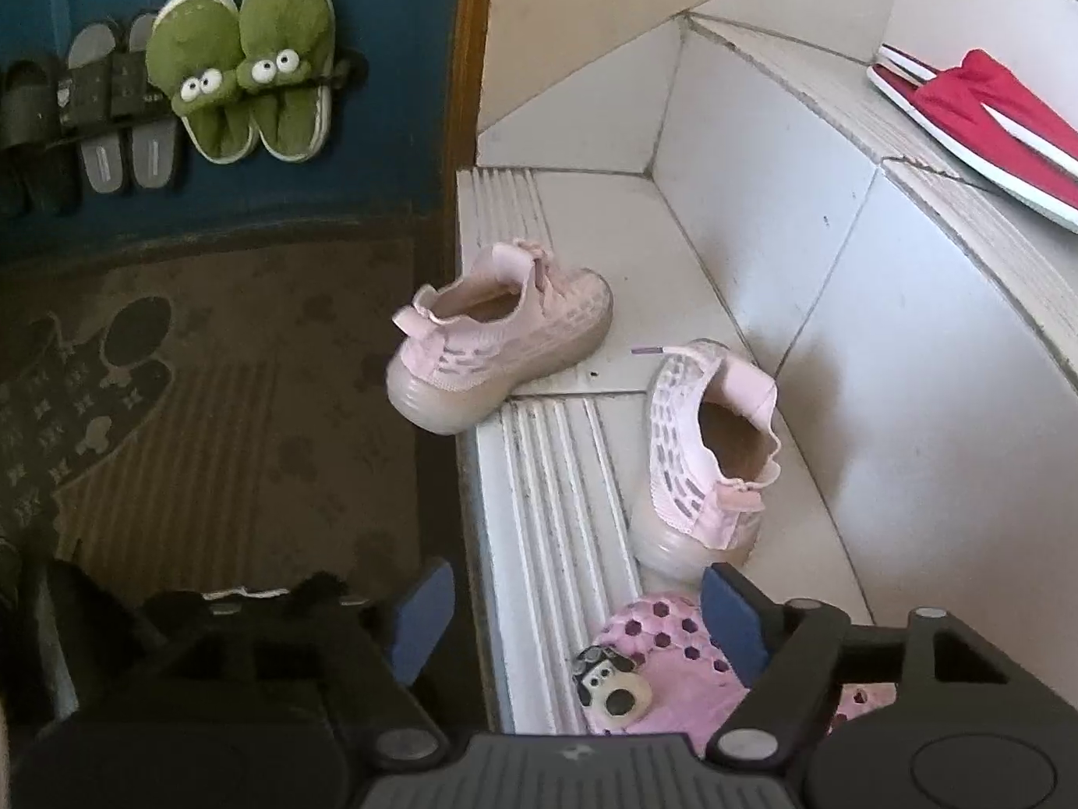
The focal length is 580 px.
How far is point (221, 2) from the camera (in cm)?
42.0
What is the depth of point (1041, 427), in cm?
17.0
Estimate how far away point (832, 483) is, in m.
0.32
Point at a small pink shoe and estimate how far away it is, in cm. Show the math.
Position in the image: (520, 317)
Edge pixels: (459, 278), (523, 382)
Size in the image = sqrt((523 - 459)**2 + (382 - 278)**2) = 122 px
Physical size ~ 6.8 cm
Depth = focal length * physical size / size in the image = 580 * 6.8 / 122 = 32.3 cm
